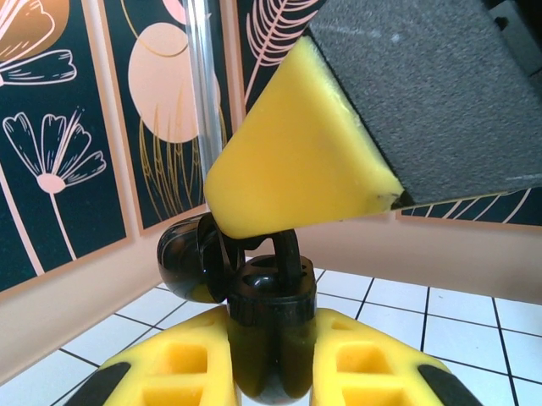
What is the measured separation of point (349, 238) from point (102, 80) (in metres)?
0.58

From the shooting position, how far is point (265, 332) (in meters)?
0.07

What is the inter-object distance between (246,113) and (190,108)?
5.24 inches

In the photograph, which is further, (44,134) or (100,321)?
(100,321)

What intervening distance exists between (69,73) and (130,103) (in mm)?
124

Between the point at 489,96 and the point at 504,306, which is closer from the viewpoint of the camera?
the point at 489,96

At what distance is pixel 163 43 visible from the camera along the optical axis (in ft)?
2.30

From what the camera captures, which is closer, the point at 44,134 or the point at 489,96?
the point at 489,96

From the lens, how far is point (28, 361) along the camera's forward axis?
0.50 m

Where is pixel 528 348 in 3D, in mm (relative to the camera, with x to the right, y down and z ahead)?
(350, 195, 449)

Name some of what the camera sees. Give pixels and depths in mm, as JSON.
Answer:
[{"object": "black earbud", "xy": [290, 252], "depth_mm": 79}, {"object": "black charging case", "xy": [271, 309], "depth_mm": 71}]

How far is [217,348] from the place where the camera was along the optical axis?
70 millimetres

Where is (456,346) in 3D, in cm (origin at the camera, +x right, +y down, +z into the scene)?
(26.2, 19.8, 46.3)

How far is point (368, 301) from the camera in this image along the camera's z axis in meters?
0.58

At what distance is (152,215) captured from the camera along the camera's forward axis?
0.71 m

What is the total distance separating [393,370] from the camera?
0.06 m

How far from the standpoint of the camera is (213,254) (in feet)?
0.27

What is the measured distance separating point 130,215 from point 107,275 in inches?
4.75
